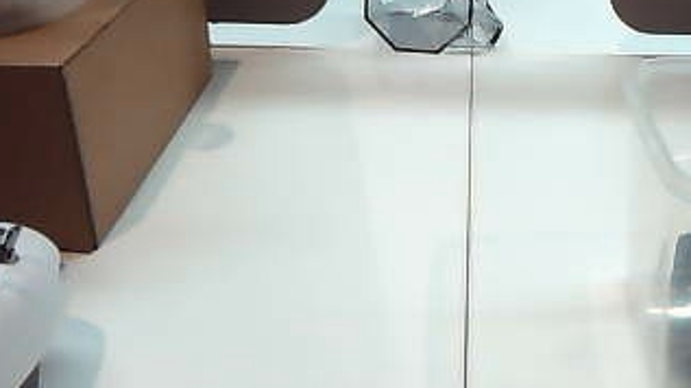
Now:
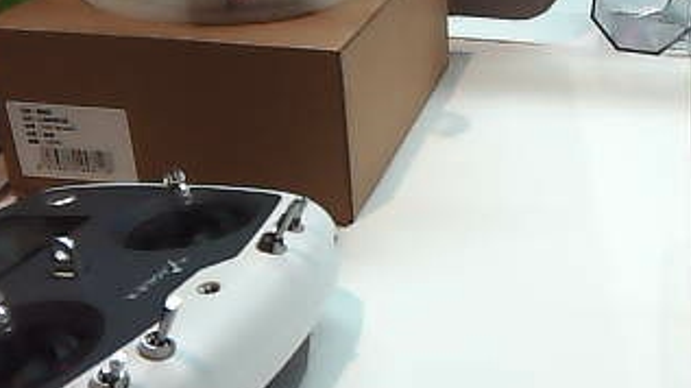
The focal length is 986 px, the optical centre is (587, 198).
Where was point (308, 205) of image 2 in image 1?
[24, 234]
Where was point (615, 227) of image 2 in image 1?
[388, 230]
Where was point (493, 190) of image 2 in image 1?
[258, 202]
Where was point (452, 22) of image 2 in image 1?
[213, 30]
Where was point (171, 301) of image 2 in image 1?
out of view
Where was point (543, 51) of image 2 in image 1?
[316, 54]
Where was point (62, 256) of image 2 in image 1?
out of view
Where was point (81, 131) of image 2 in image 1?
out of view
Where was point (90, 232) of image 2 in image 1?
out of view
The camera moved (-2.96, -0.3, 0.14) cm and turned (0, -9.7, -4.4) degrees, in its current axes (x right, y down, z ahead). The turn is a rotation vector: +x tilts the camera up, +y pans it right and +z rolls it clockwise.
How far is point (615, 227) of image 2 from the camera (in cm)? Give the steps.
In image 1: (388, 230)
Lens distortion: small
Corrected for the turn = (388, 230) rotated by (0, 9.7, 4.4) degrees = (556, 221)
Parallax in x = 556 - 615 = -59 px
Pixels from centre = 556 - 587 = -31 px
Depth = (focal length · move right - pixels from centre · move ahead) / parallax = (986 · (-2.96) - (-31) · 0.14) / (-59) = (-2918.56 - (-4.34)) / (-59) = -2914.22 / (-59) = 49.4 cm
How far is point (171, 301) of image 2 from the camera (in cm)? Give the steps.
In image 1: out of view, so can't triangulate
Depth ≈ 31.3 cm
